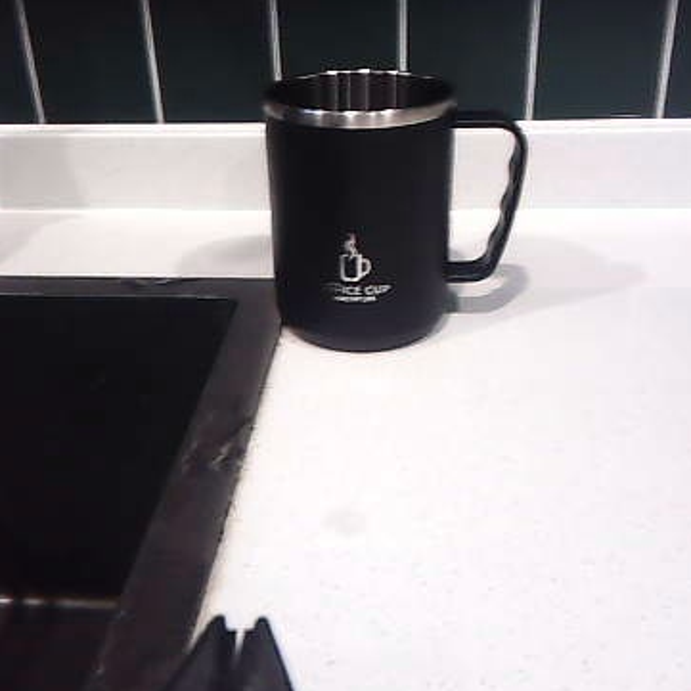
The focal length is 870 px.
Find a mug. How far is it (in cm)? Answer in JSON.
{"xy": [360, 136], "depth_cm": 35.6}
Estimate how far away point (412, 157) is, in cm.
36.9
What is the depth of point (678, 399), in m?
0.35
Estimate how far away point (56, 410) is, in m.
0.47
